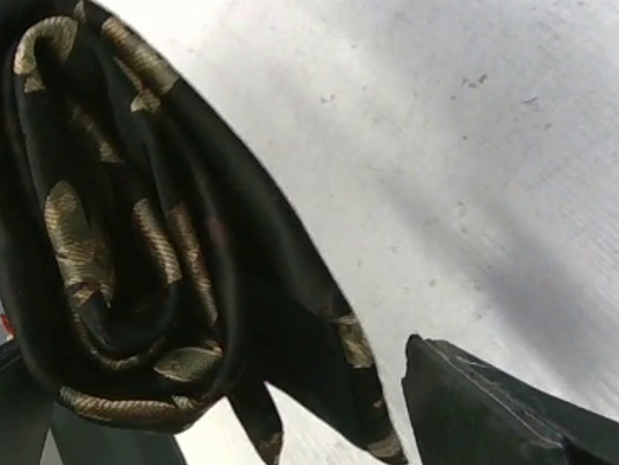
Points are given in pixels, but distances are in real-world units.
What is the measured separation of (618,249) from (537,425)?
0.152 m

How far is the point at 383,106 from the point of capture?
30.3 centimetres

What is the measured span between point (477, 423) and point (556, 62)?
176 millimetres

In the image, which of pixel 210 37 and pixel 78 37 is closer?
pixel 78 37

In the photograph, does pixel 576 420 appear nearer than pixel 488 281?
Yes

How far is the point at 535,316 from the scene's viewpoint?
246mm

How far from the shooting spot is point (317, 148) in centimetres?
32.8

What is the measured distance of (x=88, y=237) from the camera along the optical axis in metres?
0.120

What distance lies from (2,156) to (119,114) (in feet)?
0.079

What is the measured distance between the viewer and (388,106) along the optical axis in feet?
0.985

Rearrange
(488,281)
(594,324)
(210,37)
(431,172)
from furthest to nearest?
(210,37), (431,172), (488,281), (594,324)

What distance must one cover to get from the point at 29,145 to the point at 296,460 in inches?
9.56

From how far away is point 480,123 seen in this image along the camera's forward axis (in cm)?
26.8

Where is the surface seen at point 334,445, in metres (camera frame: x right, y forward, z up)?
(0.011, 0.304, -0.098)

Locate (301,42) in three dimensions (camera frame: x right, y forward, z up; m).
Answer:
(-0.005, 0.343, 0.097)

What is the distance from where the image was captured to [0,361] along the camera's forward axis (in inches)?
4.63

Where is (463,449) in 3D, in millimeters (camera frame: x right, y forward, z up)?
(27, 119, -38)

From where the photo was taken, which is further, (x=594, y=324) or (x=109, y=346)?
(x=594, y=324)

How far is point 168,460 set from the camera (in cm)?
39.0

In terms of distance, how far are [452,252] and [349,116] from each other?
85mm

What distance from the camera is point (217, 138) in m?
0.128

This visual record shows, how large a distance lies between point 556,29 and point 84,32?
185mm

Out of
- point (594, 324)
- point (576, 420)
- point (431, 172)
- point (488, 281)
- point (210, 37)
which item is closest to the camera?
point (576, 420)
